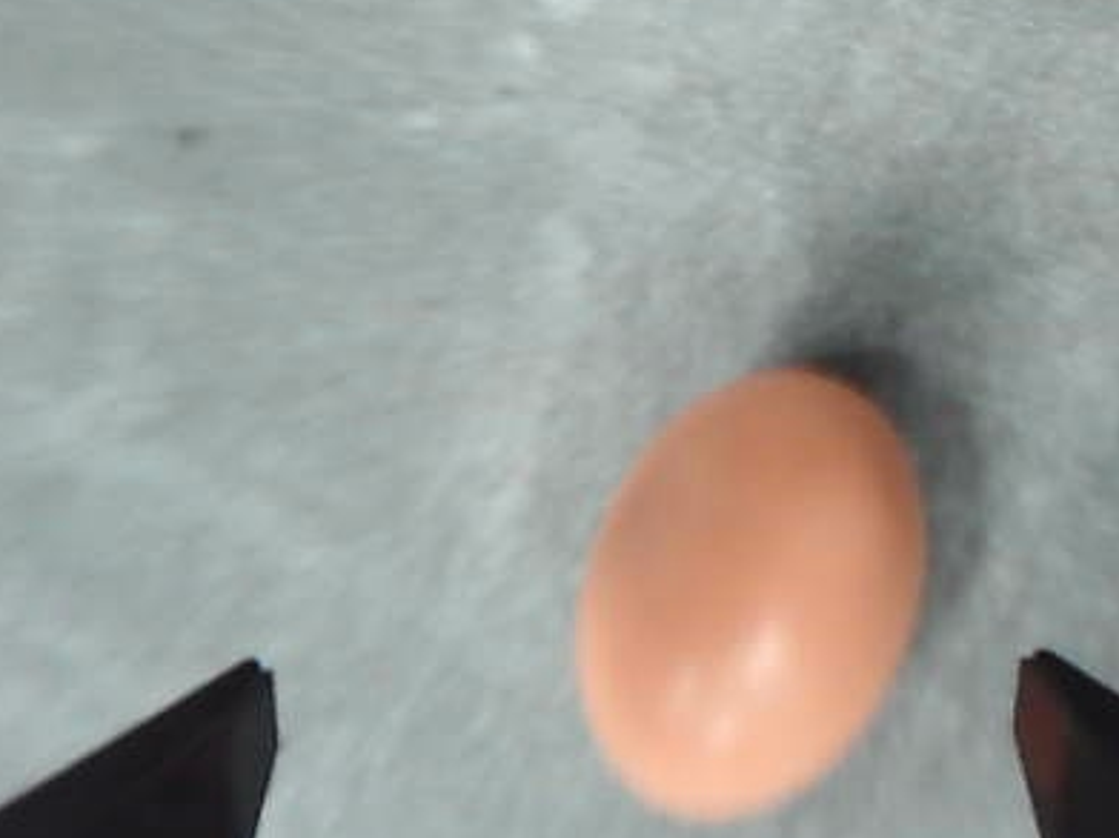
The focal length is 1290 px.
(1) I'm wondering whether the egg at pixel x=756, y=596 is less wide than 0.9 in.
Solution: no
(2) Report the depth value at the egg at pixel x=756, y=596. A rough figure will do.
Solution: Estimated at 16 cm.
